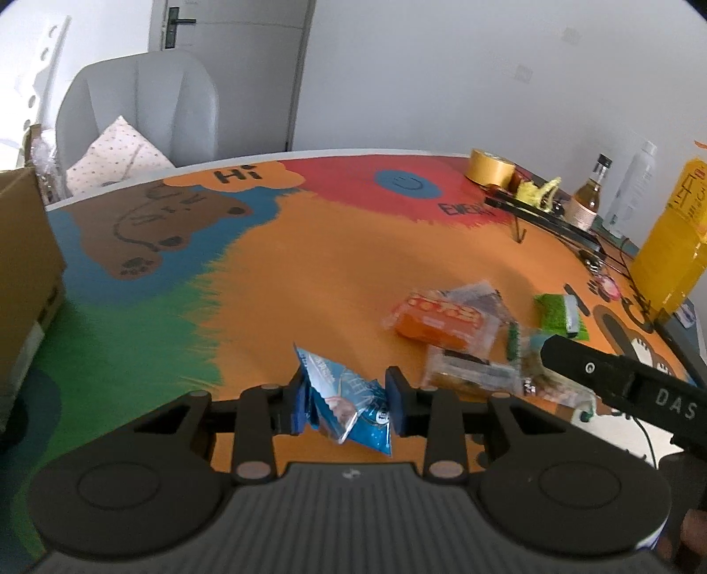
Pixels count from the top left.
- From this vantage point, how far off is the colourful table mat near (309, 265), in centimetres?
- 24.9 cm
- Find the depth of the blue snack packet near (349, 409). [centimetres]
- 12.6 cm
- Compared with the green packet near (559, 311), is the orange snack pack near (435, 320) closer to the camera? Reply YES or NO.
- YES
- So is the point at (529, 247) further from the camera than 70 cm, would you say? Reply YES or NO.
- NO
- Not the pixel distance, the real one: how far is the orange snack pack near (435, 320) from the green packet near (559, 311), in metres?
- 0.127 m
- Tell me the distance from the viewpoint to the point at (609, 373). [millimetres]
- 111 mm
